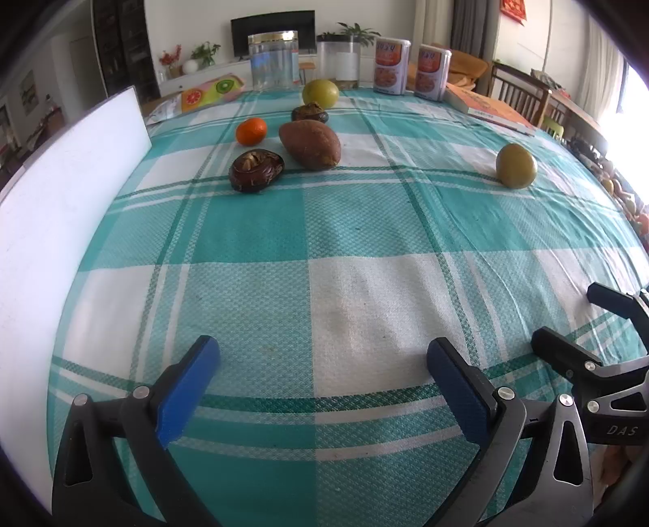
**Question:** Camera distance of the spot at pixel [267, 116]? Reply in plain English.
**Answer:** The distance between the camera and the spot at pixel [267, 116] comes out to 28.8 centimetres.

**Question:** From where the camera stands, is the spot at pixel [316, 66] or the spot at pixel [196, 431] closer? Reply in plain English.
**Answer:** Between the spot at pixel [316, 66] and the spot at pixel [196, 431], the lens is nearest to the spot at pixel [196, 431].

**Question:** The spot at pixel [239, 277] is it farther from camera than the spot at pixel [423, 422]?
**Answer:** yep

